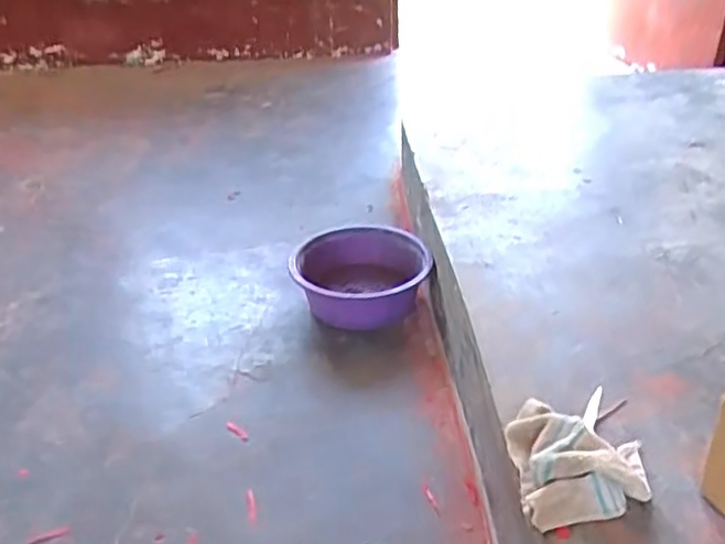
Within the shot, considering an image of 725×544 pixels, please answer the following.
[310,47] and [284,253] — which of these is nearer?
[284,253]

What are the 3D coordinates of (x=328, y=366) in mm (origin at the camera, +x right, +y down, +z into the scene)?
(-63, 176, 1312)

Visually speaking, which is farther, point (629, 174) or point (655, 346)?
point (629, 174)

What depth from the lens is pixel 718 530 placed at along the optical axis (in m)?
0.78

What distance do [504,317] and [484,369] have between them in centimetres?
11.5

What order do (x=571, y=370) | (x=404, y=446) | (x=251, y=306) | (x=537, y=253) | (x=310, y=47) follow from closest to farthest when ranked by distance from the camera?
(x=571, y=370)
(x=404, y=446)
(x=537, y=253)
(x=251, y=306)
(x=310, y=47)

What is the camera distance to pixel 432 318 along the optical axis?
1366mm

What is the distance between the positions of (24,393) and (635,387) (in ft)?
3.61

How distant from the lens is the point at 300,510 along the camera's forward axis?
1.06 metres

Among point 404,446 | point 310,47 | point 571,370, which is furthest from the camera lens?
point 310,47

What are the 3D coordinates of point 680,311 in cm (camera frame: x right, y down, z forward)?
(49.1, 6.0, 108.7)

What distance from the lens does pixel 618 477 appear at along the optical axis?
2.615 ft

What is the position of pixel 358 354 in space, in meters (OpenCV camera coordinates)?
(-0.007, 0.158, 1.350)

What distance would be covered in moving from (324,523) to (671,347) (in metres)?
0.57

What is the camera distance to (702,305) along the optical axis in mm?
1108

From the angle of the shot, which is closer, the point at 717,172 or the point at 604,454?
the point at 604,454

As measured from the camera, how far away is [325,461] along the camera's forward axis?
1120mm

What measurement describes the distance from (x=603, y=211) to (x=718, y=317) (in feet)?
1.33

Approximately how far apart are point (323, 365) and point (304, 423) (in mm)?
157

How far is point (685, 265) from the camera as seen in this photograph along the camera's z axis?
121.0cm

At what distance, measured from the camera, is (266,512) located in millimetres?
1062

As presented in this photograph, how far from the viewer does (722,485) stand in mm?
749

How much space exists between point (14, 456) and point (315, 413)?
1.732 ft
